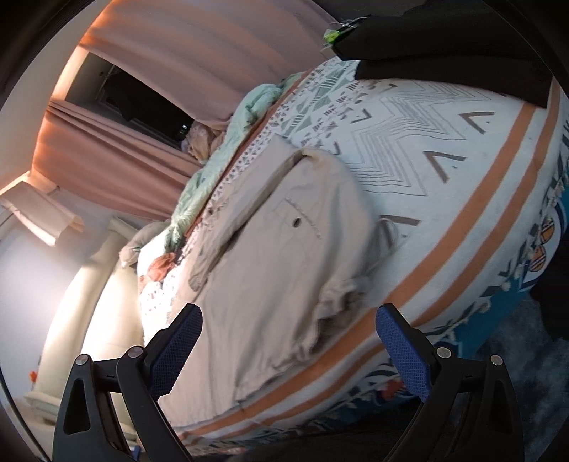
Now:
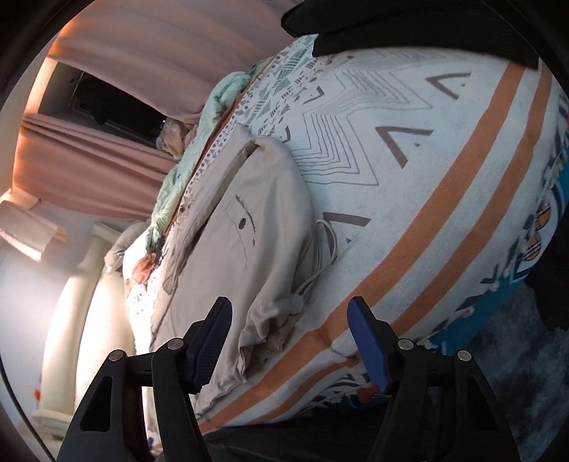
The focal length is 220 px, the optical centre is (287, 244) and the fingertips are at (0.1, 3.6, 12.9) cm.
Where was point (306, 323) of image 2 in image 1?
[371, 300]
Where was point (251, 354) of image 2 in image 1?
[322, 329]
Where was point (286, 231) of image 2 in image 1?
[353, 227]
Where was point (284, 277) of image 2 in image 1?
[357, 261]
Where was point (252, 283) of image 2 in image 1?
[322, 268]
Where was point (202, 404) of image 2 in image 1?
[247, 390]
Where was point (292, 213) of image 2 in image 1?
[358, 213]
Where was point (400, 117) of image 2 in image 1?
[442, 144]
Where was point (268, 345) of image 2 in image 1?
[335, 322]
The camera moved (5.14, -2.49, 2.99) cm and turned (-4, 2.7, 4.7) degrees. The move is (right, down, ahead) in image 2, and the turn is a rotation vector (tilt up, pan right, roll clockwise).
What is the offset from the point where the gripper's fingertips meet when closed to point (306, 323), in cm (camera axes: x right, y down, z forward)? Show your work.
In image 1: (371, 300)
Lens distortion: too large to triangulate
Estimated depth ≈ 14.9 cm
Right of the camera ≈ 1.4 cm
Down from the camera ≈ 5.6 cm
From the fingertips = (right, down, depth) - fingertips = (1.4, 5.6, 14.9) - (0.1, 3.6, 12.9) = (1.3, 2.0, 2.0) cm
Is that point where the fingertips would close? no
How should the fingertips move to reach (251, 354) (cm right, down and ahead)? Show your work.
In image 1: (322, 329)
Lens distortion: too large to triangulate
Estimated depth ≈ 15.6 cm
Right of the camera ≈ -2.9 cm
Down from the camera ≈ 8.7 cm
From the fingertips = (right, down, depth) - fingertips = (-2.9, 8.7, 15.6) - (0.1, 3.6, 12.9) = (-3.0, 5.1, 2.7) cm
Is that point where the fingertips would close? no
